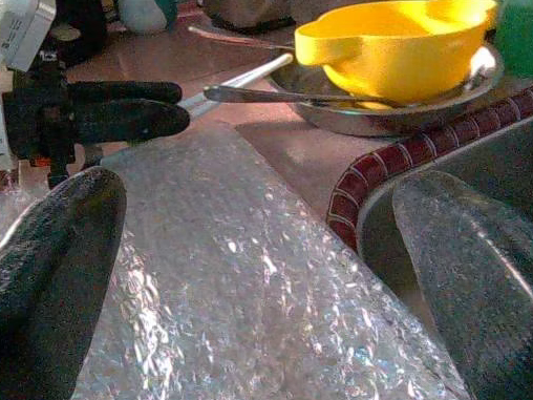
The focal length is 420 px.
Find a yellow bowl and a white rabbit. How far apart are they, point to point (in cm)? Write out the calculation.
Yellow bowl: pixel (398, 50), depth ≈ 24.9 cm
White rabbit: pixel (142, 15), depth ≈ 50.8 cm
Difference in the image plane ≈ 23.5 cm
Depth difference = 50.8 - 24.9 = 25.9 cm
Distance = √(difference in the image plane² + depth difference²) = √(23.5² + 25.9²) = 35.0 cm
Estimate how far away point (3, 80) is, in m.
0.23
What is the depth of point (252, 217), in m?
0.20
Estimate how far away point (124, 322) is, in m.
0.17
